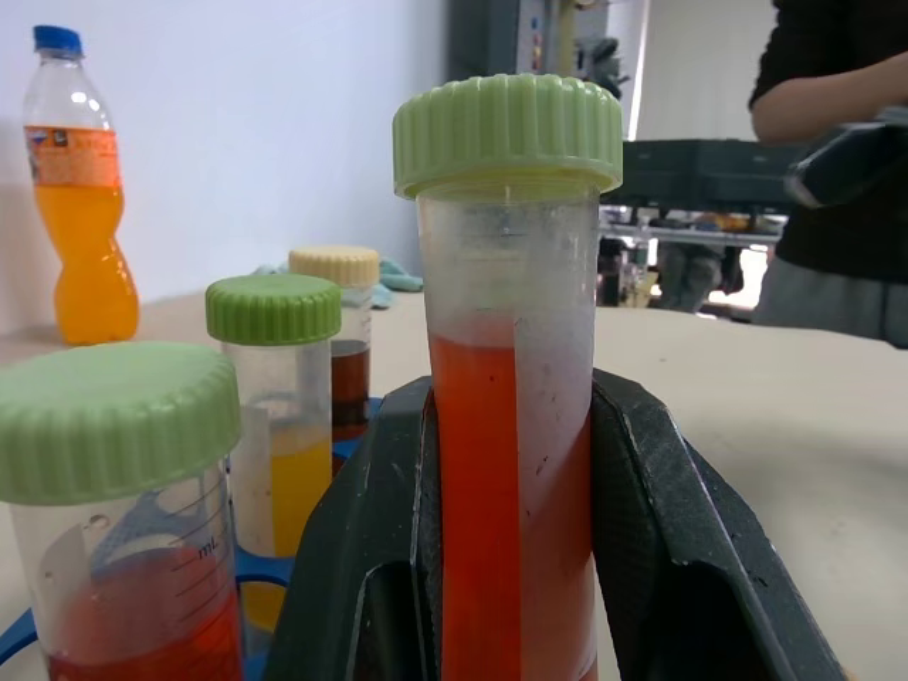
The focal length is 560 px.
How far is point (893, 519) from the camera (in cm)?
26.4
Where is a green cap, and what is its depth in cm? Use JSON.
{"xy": [257, 308], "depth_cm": 13.2}
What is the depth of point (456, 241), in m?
0.077
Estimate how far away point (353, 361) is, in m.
0.215
